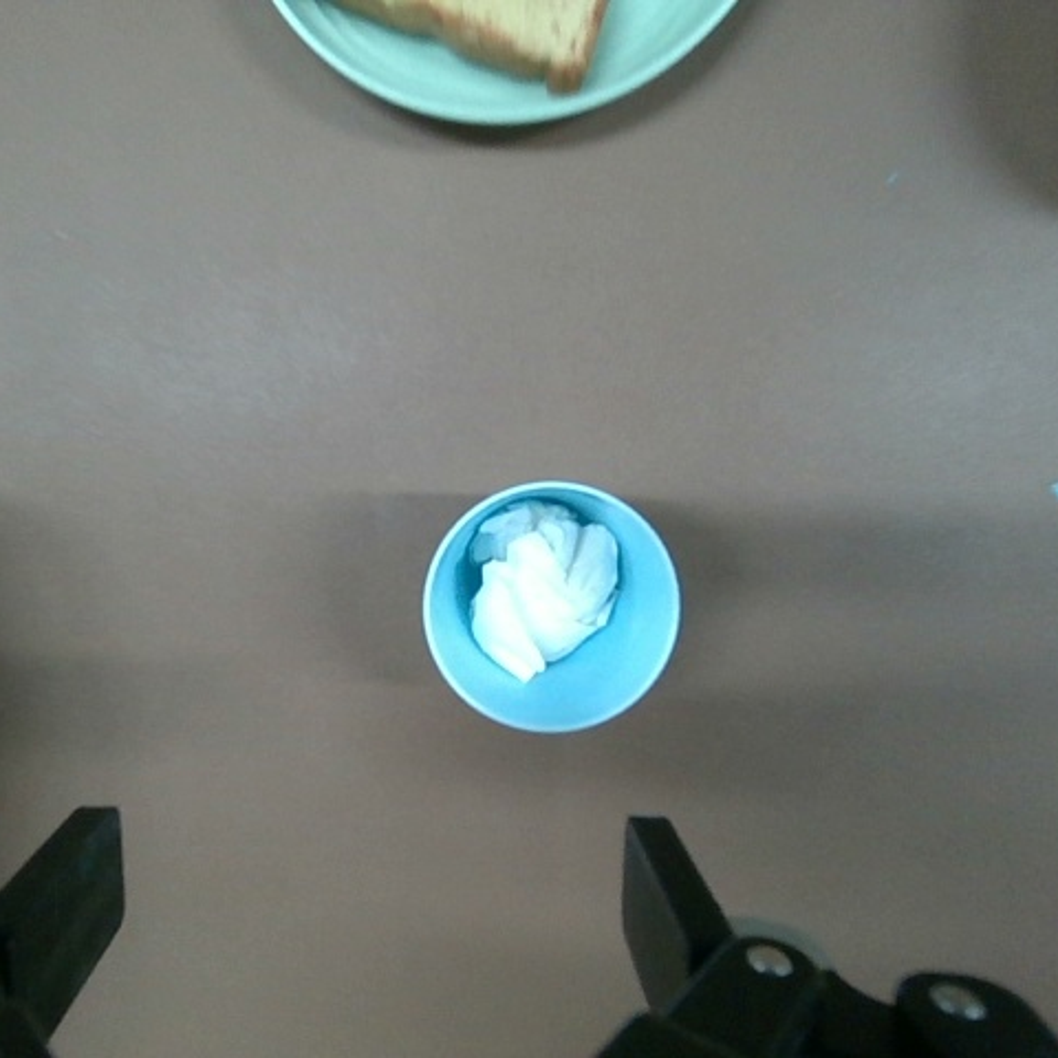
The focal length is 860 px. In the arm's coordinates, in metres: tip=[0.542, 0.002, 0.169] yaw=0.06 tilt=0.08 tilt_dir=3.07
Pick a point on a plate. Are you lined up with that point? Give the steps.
Plate: at (417, 76)
Spot straight below the gripper: (438, 655)
Offset right in the image ≈ -0.003 m
Offset up in the image ≈ 0.222 m
Image right, in the arm's axes = (cos(yaw), sin(yaw)) = (cos(0.06), sin(0.06)) = (0.998, 0.060)
Image up, in the arm's axes = (-sin(yaw), cos(yaw)) = (-0.060, 0.998)
Move = offset right * image right + offset up * image up = -0.003 * (0.998, 0.060) + 0.222 * (-0.060, 0.998) = (-0.016, 0.221) m
Goal = tip + move = (0.542, 0.002) + (-0.016, 0.221) = (0.526, 0.223) m
Length of the move = sqrt((-0.016)^2 + 0.221^2) = 0.222 m
Lined up (within 0.02 m)? 0.222 >= 0.02, so no
